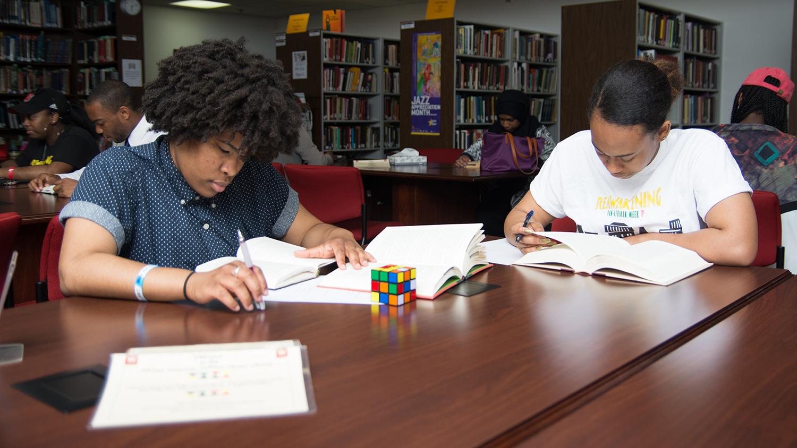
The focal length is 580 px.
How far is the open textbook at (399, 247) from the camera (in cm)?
129.7
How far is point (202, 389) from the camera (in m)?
0.67
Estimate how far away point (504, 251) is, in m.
1.57
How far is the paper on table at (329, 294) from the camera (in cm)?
109.2
